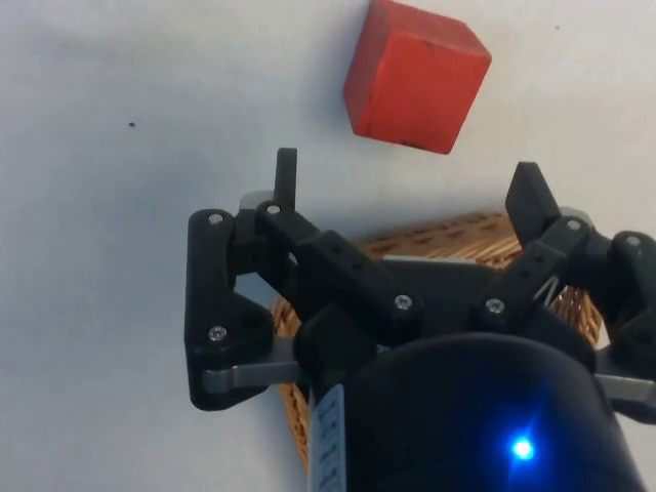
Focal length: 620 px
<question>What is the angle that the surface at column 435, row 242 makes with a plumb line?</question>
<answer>22°</answer>
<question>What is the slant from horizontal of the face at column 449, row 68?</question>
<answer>5°</answer>
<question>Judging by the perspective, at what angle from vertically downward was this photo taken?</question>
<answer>37°</answer>
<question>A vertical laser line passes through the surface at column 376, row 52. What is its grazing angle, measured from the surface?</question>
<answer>1°</answer>
